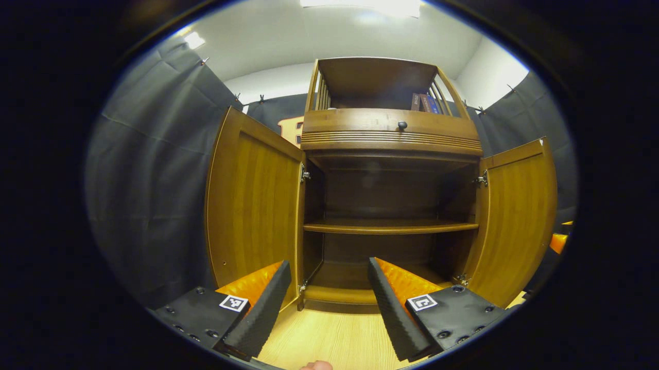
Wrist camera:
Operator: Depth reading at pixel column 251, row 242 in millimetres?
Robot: 248 millimetres
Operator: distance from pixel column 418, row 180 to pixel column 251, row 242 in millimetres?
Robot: 753 millimetres
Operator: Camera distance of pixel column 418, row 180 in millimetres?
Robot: 716 millimetres
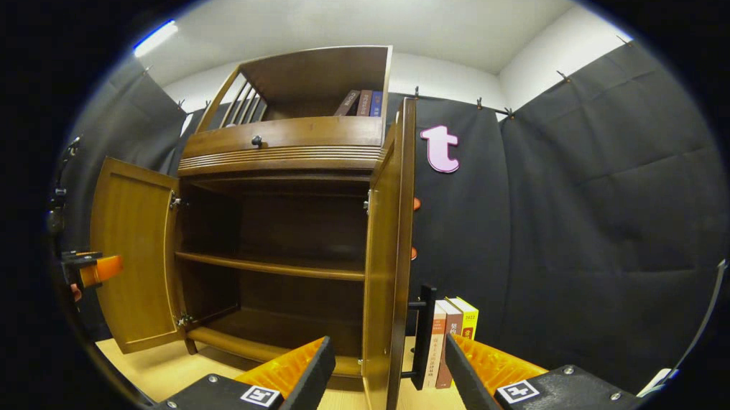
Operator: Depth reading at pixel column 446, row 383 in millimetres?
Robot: 418 millimetres
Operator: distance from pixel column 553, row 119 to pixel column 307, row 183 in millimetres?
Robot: 1117 millimetres
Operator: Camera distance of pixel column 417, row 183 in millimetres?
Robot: 1048 millimetres
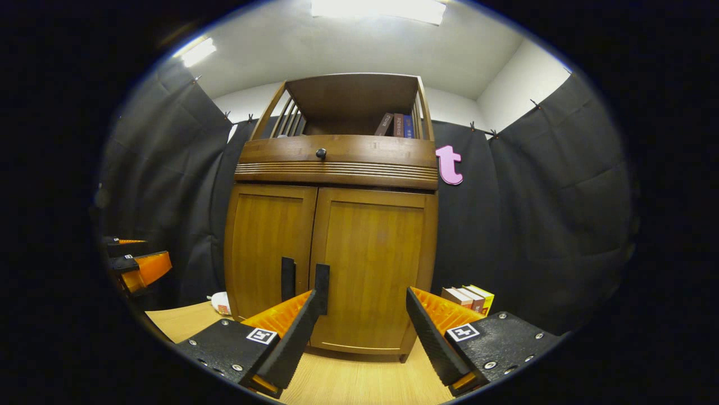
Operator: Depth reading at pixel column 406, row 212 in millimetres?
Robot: 404 millimetres
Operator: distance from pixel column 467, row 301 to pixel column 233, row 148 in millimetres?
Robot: 1686 millimetres
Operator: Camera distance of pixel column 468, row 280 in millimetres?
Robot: 837 millimetres
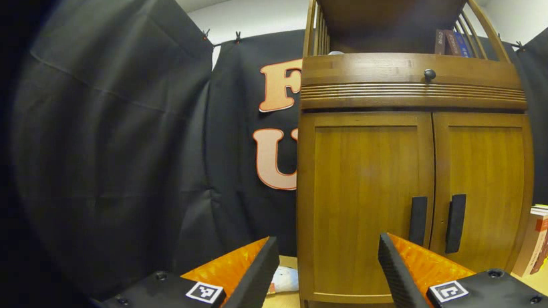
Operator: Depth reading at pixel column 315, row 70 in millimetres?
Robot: 459 millimetres
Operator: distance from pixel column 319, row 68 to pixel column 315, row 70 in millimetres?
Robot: 12 millimetres
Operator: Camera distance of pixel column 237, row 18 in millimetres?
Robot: 1691 millimetres
